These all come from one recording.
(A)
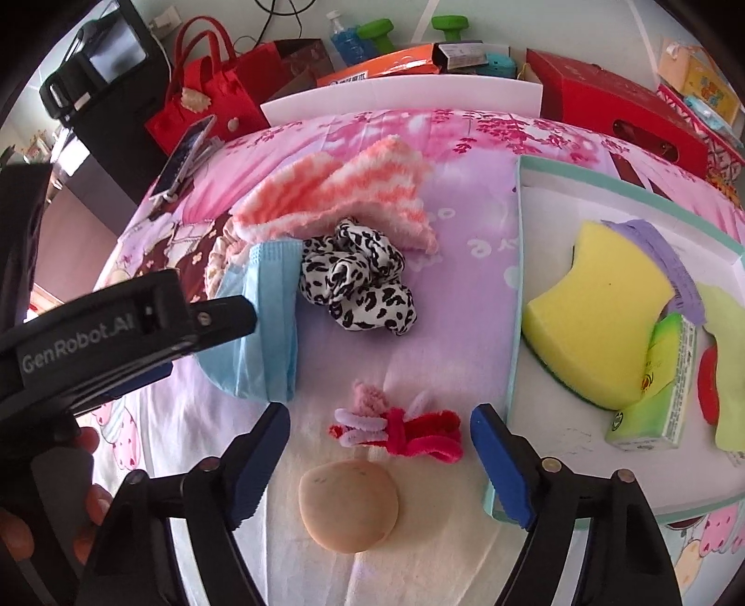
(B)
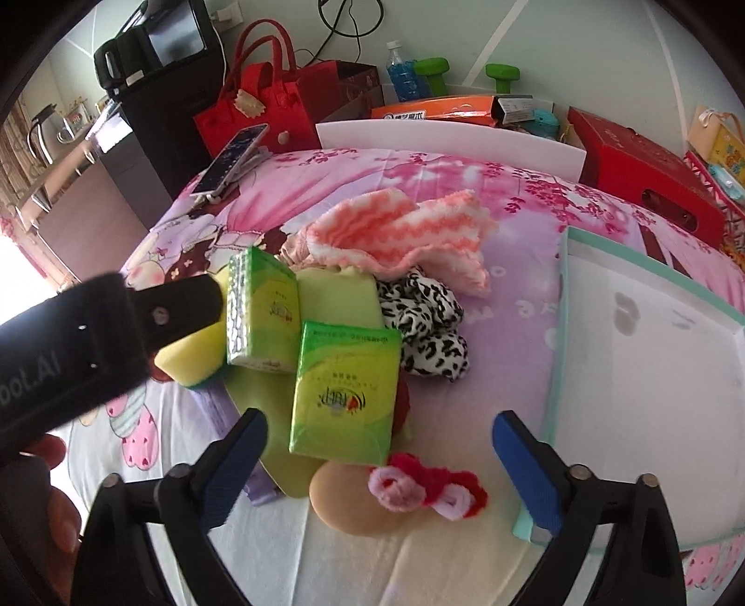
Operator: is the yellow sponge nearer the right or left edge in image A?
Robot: Right
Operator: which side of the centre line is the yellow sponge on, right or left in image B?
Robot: Left
